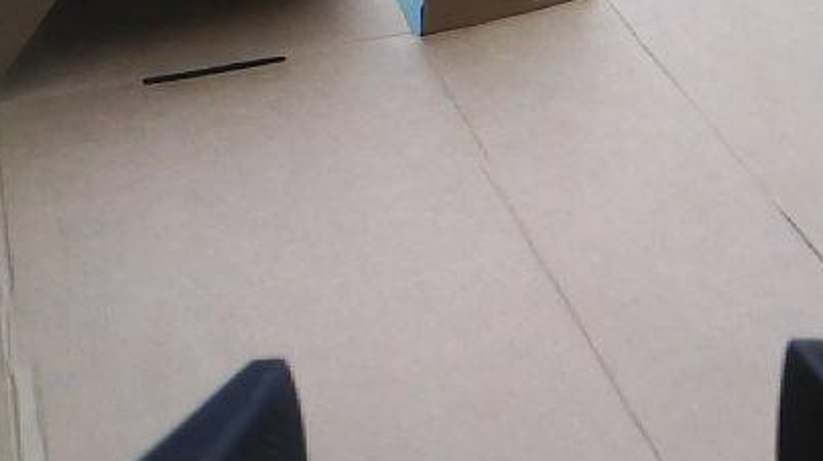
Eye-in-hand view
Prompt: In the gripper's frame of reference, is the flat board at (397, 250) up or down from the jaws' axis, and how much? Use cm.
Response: 9.2 cm down.

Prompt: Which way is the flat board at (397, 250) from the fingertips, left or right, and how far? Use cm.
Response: 4.9 cm to the left.

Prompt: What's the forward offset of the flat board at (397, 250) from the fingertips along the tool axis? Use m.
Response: 0.236 m.

